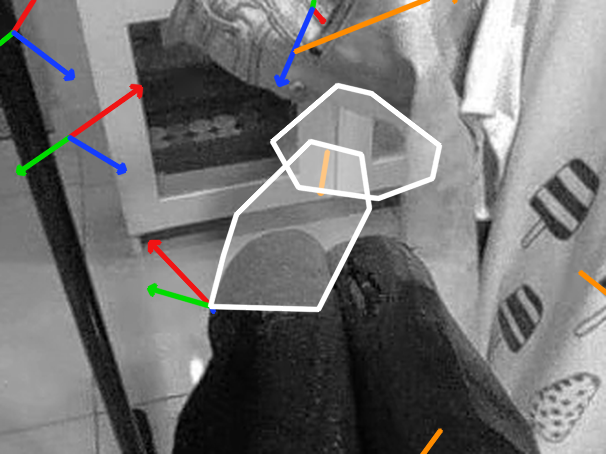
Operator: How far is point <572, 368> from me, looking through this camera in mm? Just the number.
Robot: 414
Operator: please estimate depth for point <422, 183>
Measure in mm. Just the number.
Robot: 422
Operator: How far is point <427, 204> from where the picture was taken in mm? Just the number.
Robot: 426
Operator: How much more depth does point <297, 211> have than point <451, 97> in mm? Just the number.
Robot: 845
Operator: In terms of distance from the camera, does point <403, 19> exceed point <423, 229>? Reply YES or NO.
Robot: NO
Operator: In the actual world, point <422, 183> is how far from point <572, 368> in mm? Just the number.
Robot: 130
